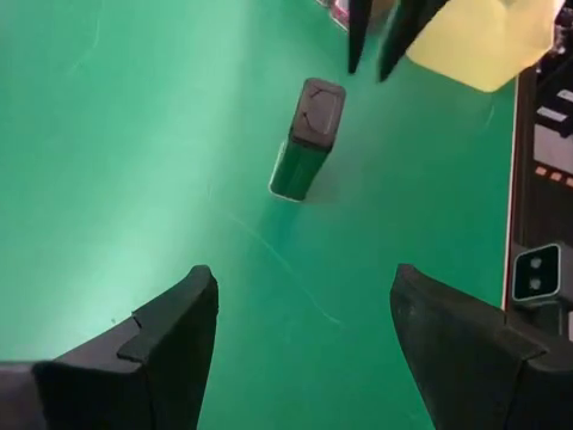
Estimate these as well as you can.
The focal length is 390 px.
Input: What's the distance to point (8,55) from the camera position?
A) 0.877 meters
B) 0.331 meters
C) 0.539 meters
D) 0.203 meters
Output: B
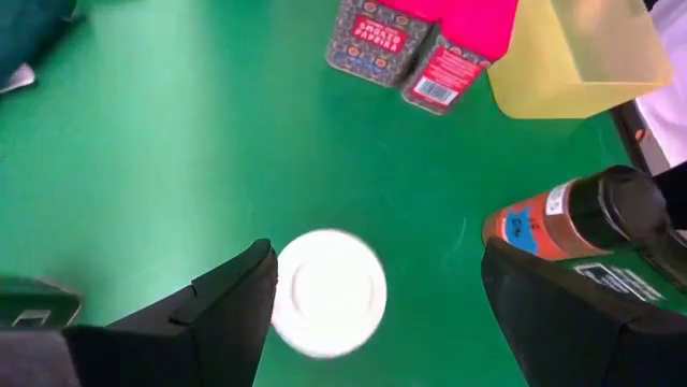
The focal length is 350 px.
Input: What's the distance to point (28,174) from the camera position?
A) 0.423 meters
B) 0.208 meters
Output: B
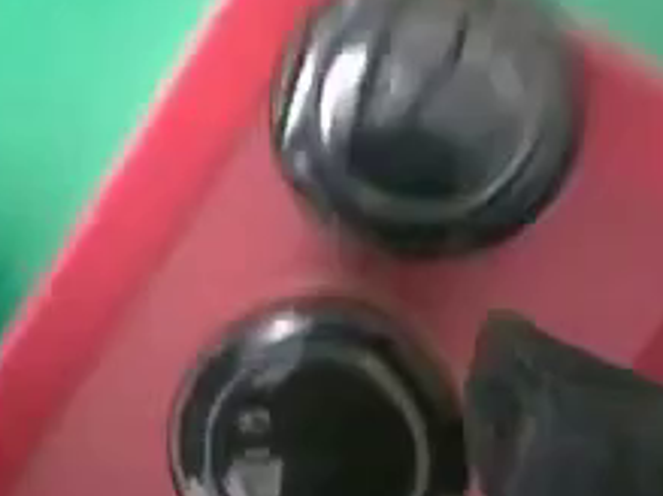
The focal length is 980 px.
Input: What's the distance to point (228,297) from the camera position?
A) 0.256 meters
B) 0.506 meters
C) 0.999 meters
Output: A
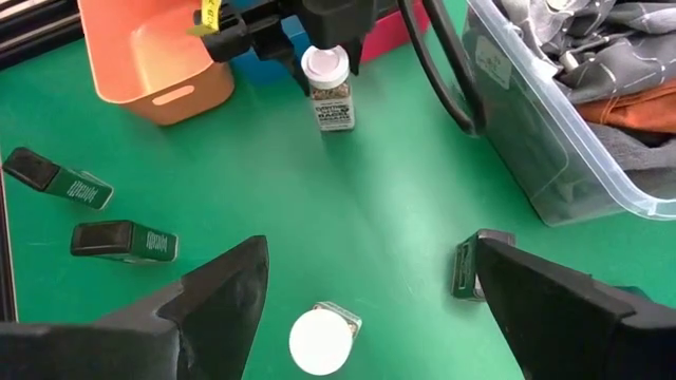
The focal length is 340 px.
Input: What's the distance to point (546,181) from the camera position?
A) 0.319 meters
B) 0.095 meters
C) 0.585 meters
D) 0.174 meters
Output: A
